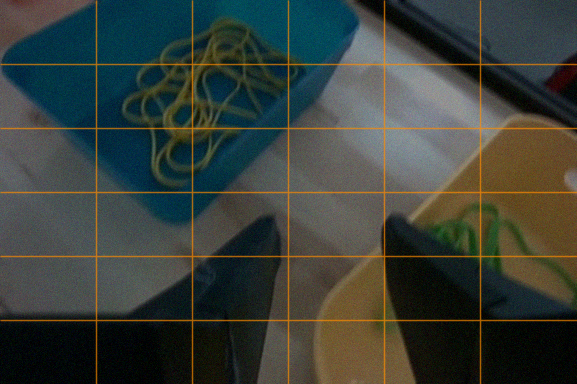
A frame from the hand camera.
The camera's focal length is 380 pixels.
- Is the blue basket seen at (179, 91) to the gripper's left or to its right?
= left
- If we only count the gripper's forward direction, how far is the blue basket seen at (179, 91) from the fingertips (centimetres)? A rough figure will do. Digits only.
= 18
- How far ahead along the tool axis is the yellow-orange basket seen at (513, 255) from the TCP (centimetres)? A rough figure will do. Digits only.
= 13
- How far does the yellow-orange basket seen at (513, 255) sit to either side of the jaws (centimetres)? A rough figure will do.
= right 14
